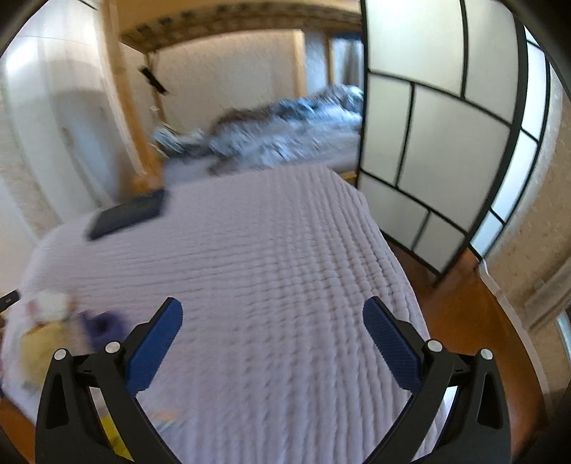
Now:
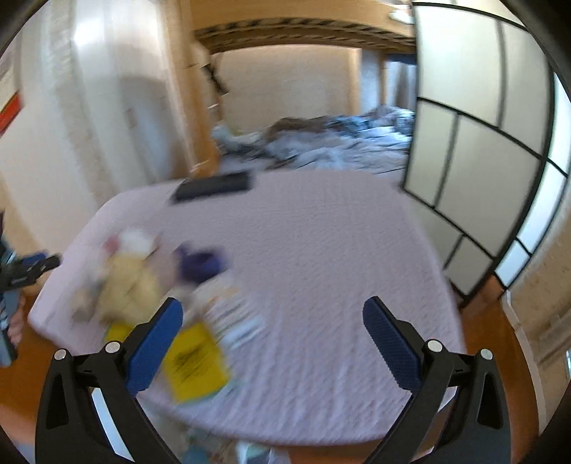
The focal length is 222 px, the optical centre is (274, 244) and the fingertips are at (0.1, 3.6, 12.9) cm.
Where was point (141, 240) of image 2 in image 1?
[53, 299]
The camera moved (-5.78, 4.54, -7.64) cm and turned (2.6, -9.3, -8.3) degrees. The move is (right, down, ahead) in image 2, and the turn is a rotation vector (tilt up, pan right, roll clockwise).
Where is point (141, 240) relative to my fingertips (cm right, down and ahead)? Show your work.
In image 1: (53, 299)
Lens distortion: too large to triangulate
Depth by eye ≈ 28.1 cm
Right of the camera ≈ -19.4 cm
Down from the camera ≈ -0.6 cm
From the fingertips = (right, down, depth) - fingertips = (-19.4, -0.6, 28.1) - (0.1, 3.6, 12.9) = (-19.5, -4.2, 15.2) cm
Is that point where the fingertips would close? no
